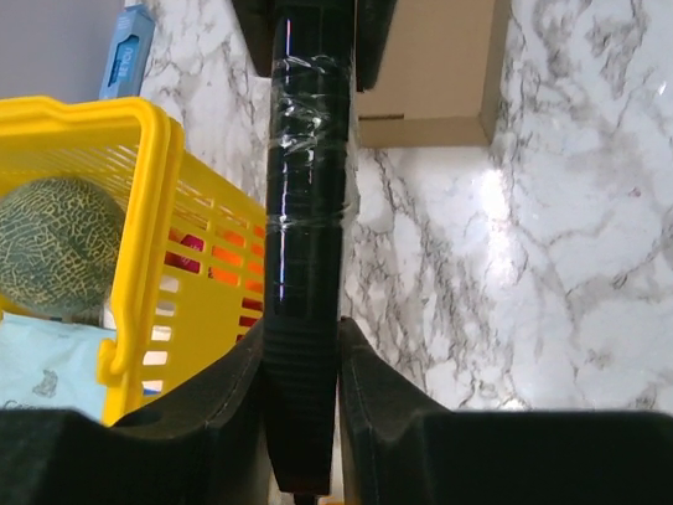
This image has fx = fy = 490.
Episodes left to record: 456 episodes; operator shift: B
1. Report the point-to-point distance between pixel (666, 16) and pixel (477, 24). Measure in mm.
roughly 148 millimeters
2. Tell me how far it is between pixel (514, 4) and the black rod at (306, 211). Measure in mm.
roughly 437 millimeters
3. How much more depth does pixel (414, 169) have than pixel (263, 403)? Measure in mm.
roughly 350 millimeters
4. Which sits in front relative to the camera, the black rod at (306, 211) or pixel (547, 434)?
pixel (547, 434)
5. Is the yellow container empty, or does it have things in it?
it has things in it
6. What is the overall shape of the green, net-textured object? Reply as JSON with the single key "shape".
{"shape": "round"}
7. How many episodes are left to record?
456 episodes
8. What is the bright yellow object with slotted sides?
a plastic basket
